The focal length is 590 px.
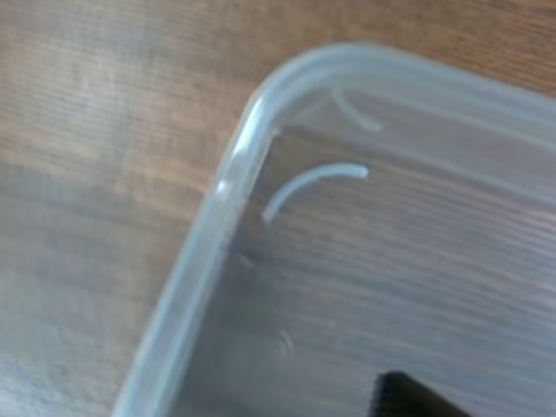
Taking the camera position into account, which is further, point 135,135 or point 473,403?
point 473,403

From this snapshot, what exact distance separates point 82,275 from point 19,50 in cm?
8.5

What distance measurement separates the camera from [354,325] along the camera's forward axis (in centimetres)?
21.8

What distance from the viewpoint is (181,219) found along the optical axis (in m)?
0.209

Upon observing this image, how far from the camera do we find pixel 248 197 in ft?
0.688

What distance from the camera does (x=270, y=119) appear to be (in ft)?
0.679

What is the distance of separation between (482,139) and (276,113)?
0.226ft

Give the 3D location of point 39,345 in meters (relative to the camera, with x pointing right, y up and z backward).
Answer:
(-0.088, -0.051, -0.209)

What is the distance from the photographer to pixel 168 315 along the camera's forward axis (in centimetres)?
21.2

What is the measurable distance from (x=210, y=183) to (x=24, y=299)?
0.267 feet

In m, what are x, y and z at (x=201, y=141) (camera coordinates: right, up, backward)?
(-0.027, 0.024, -0.206)

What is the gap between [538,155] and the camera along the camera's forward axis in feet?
0.711

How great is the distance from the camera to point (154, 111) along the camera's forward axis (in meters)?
0.203

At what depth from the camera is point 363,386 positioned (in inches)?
8.71

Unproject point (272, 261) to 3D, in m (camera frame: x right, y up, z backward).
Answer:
(-0.003, -0.019, -0.213)

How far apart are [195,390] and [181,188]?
7.4cm

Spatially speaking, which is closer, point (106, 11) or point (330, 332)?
point (106, 11)

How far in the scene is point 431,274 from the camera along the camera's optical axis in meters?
0.218

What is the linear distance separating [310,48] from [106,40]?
0.070 meters

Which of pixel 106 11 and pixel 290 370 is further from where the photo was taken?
pixel 290 370

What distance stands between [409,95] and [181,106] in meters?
0.077
